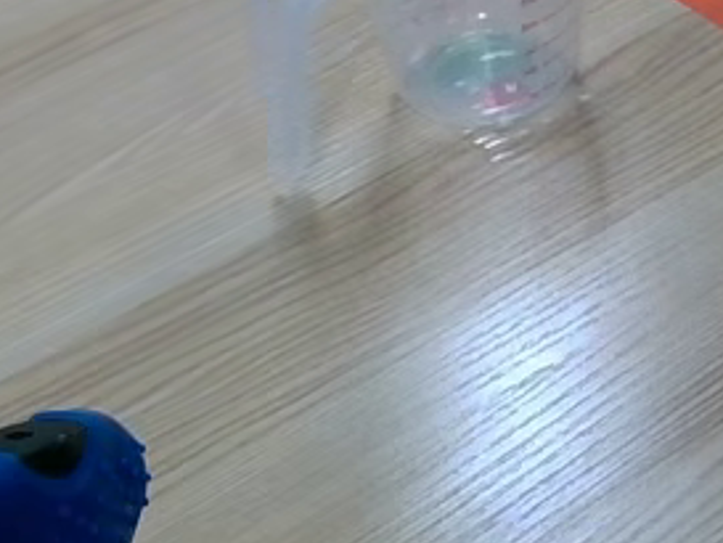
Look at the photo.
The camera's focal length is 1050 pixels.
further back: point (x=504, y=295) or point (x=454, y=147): Point (x=454, y=147).
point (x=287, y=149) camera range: 40 cm.
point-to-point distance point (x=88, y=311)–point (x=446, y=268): 13 cm.
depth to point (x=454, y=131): 41 cm.
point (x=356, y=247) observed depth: 38 cm.
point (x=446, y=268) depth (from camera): 37 cm.
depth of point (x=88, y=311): 38 cm.
